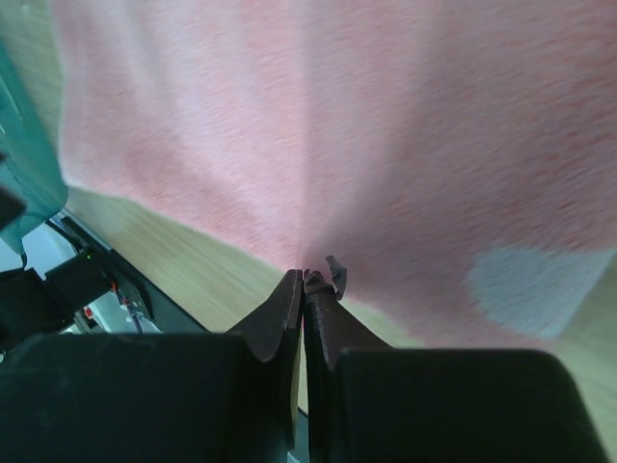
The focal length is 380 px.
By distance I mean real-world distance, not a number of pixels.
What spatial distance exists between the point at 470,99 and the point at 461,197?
2.7 cm

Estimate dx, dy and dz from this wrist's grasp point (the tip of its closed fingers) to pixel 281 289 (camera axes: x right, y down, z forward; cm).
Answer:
(-0.6, 0.0, -3.3)

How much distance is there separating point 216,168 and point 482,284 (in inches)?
4.59

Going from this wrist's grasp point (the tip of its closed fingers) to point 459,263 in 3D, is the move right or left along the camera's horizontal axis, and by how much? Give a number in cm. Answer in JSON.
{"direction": "right", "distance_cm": 5.0}

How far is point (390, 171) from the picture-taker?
117 mm

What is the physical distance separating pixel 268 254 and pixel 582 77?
0.13 m

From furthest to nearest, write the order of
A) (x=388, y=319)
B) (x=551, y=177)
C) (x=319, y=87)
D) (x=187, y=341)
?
(x=388, y=319) → (x=319, y=87) → (x=551, y=177) → (x=187, y=341)

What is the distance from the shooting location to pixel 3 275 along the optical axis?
41.9cm

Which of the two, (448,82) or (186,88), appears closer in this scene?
(448,82)

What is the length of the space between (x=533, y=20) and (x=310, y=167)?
7.6 cm

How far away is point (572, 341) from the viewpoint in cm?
11.8

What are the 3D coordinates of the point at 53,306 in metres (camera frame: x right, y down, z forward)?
(-0.301, 0.088, 0.439)

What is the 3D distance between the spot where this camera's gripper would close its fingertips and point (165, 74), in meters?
0.10

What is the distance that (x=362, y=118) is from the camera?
114mm

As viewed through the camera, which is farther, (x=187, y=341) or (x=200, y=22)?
(x=200, y=22)

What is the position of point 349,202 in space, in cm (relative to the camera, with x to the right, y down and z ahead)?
(1.4, -1.0, 13.1)

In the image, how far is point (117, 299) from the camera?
0.57 meters

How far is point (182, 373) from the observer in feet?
0.10

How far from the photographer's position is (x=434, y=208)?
0.378 ft

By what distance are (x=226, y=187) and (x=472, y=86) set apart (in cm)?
11.0

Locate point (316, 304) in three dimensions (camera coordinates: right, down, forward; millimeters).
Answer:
(2, 20, 102)

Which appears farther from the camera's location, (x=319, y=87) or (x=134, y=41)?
(x=134, y=41)

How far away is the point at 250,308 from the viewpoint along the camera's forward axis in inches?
10.79

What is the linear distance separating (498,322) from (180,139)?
0.495ft

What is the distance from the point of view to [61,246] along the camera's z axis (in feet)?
1.97

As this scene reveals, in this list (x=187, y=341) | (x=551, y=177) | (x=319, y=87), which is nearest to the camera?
(x=187, y=341)

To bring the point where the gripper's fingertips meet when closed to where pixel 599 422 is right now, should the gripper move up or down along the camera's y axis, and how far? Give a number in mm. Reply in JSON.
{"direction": "down", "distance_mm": 47}
